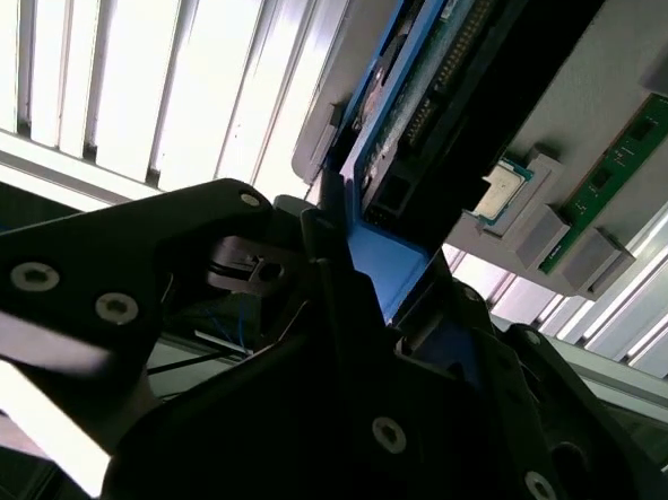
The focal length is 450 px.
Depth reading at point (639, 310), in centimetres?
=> 30.4 cm
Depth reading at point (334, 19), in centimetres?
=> 22.7 cm
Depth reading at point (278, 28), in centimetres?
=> 23.0 cm
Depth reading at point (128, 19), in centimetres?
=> 23.2 cm
